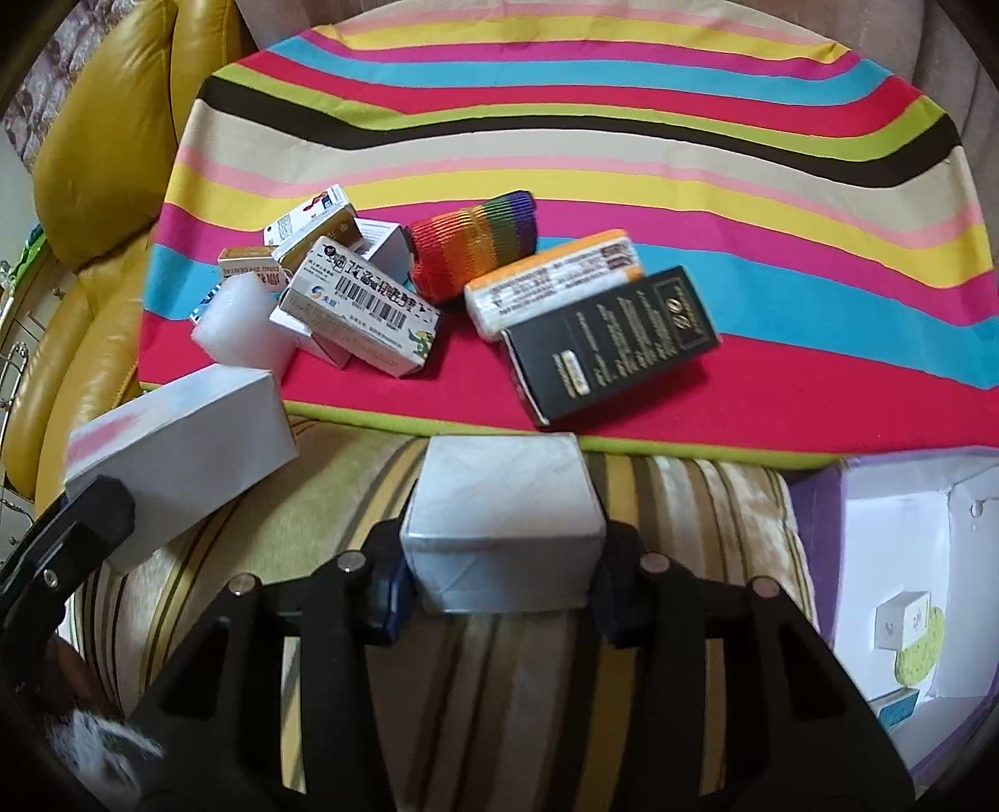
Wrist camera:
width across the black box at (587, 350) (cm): 4
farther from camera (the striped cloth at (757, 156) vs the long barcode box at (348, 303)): striped cloth
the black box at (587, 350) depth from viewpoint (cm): 14
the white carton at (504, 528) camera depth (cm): 8
